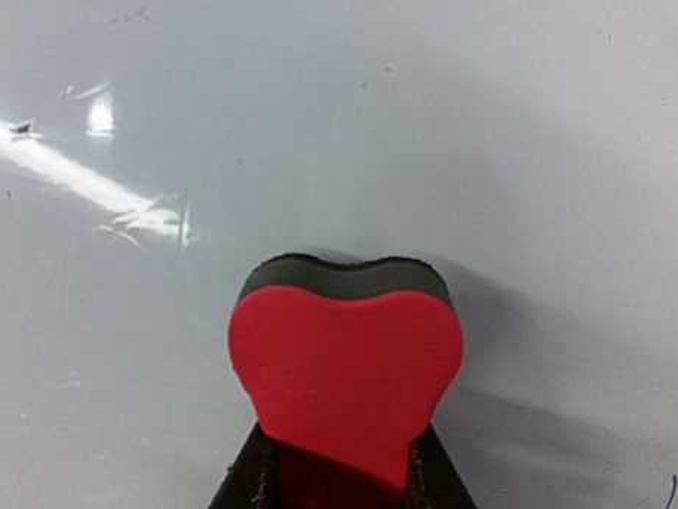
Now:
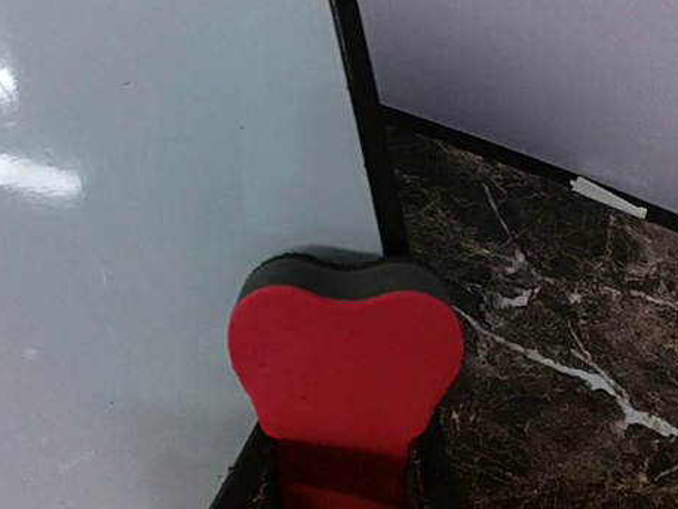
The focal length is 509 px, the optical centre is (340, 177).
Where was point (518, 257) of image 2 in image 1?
out of view
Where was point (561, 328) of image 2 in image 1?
out of view
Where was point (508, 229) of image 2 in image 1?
hidden
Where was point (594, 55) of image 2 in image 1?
out of view
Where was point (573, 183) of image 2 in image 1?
out of view
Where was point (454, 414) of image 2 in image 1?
hidden
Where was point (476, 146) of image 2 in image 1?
hidden
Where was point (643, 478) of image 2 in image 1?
out of view
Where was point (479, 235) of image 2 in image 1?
hidden
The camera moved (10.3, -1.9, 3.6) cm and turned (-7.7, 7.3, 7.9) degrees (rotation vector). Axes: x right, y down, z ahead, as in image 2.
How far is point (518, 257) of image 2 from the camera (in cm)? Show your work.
Same point in image 1: out of view, so can't triangulate
Depth: about 29.9 cm
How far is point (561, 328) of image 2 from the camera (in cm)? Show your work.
Same point in image 1: out of view, so can't triangulate
Depth: about 26.6 cm
